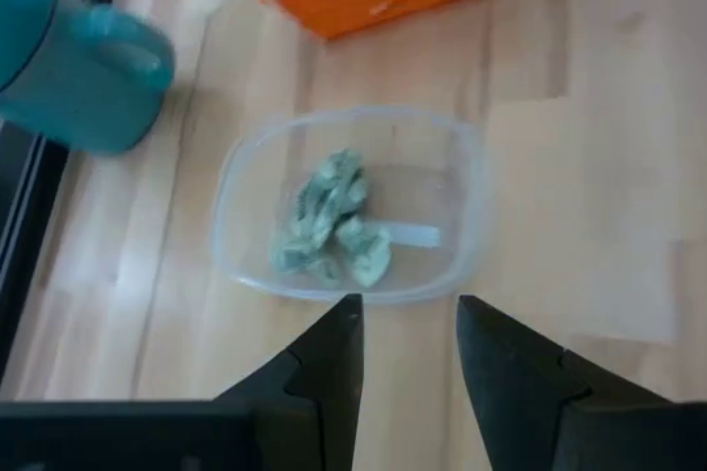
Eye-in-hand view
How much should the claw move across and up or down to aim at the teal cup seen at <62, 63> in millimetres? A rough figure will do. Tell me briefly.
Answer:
Move 211 mm left and 70 mm up to align with the teal cup seen at <62, 63>.
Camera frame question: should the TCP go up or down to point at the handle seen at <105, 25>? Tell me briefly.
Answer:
The answer is up.
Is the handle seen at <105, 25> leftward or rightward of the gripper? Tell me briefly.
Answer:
Easy: left.
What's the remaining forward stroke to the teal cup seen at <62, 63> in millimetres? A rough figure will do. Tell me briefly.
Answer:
Around 195 mm to go.
